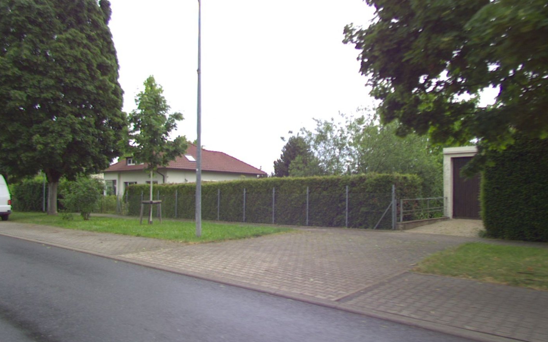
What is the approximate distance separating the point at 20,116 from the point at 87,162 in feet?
13.0

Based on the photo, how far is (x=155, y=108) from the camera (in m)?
16.0

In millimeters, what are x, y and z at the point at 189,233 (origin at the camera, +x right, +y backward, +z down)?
(-2640, -12123, 1920)

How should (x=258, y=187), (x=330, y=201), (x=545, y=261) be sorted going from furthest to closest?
(x=258, y=187) → (x=330, y=201) → (x=545, y=261)

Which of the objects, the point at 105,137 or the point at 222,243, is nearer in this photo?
the point at 222,243

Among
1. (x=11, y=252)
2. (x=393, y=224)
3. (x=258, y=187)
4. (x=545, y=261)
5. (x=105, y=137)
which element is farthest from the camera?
(x=105, y=137)

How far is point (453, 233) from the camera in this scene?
1187cm

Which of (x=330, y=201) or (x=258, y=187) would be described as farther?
(x=258, y=187)

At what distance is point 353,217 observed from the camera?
14.3 meters

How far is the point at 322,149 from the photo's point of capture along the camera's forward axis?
20.0 meters

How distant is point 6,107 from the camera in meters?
20.0

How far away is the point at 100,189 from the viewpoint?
19.5m

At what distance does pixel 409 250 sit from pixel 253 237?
4894 mm

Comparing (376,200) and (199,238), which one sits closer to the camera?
(199,238)

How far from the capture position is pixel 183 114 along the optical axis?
1566 cm

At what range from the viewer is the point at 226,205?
19.1m

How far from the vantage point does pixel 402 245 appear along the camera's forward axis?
9.58 meters

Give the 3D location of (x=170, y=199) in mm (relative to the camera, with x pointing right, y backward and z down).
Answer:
(-5978, -22429, 1620)

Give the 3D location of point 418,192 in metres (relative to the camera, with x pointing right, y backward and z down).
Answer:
(5.57, -14.99, 0.80)

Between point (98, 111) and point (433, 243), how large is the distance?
20.8 meters

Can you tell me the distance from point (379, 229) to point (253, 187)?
21.7 feet

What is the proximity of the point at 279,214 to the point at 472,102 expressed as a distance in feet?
34.3

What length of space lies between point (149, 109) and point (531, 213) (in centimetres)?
1314
